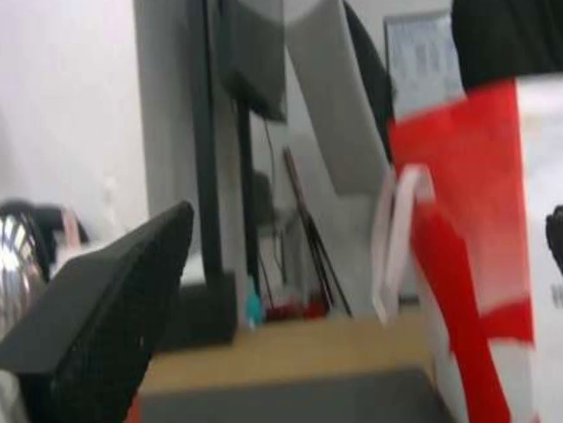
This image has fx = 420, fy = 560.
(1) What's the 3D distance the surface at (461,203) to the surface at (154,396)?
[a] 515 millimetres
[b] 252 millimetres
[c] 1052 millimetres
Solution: [a] 515 millimetres
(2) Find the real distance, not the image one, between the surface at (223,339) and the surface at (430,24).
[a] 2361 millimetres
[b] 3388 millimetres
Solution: [a] 2361 millimetres
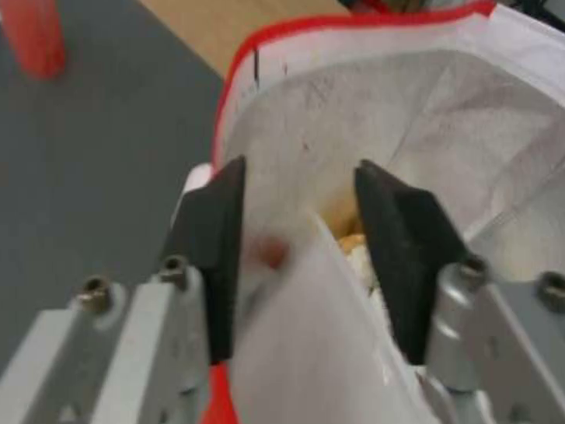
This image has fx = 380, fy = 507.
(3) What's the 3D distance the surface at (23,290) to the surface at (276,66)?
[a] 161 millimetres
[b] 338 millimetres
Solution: [b] 338 millimetres
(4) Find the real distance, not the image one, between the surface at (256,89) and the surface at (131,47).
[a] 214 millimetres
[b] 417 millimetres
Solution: [b] 417 millimetres
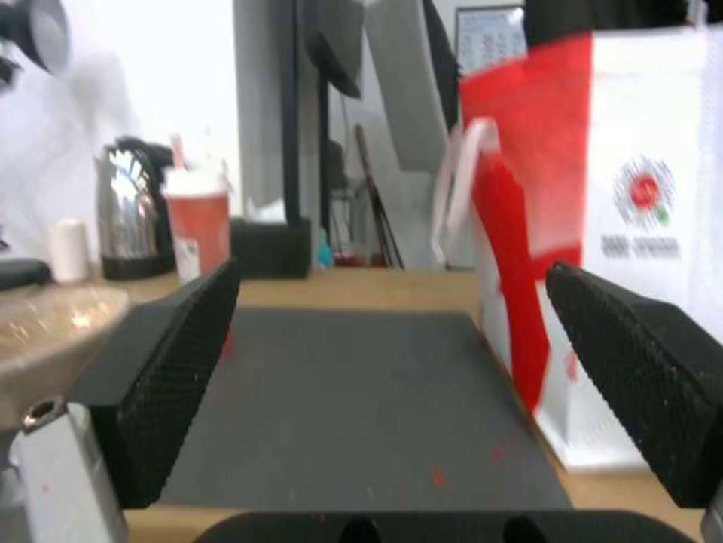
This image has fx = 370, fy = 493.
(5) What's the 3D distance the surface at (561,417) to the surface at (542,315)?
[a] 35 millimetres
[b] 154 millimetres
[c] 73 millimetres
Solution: [c] 73 millimetres
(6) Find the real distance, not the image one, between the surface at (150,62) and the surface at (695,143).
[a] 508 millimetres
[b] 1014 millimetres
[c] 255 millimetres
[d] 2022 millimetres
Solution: [b] 1014 millimetres
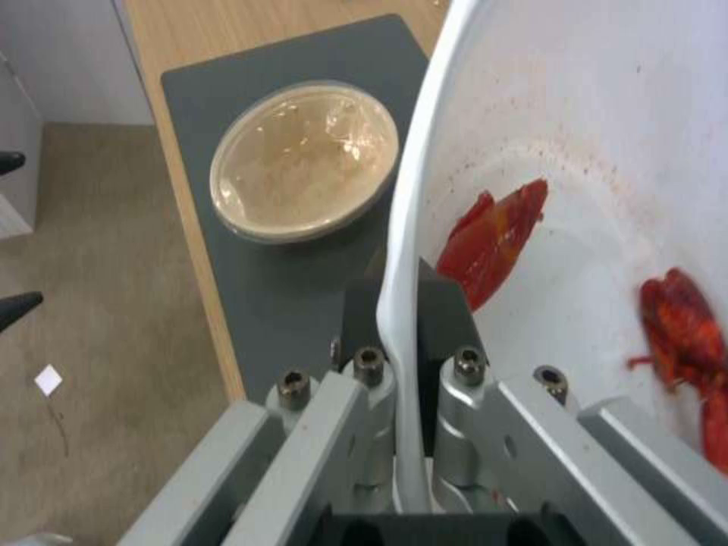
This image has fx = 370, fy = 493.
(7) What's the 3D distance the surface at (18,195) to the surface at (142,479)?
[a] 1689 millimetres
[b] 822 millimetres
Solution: [b] 822 millimetres
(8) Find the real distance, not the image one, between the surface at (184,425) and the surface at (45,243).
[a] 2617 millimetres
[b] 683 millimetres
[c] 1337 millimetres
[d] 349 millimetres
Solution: [b] 683 millimetres
